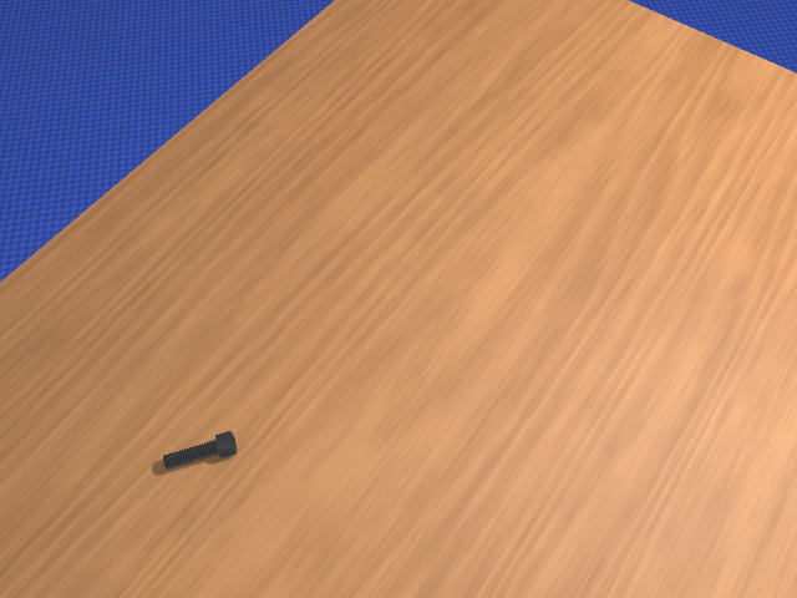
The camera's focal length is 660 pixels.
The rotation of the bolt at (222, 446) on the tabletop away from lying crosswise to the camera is 17°.
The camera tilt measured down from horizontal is 61°.
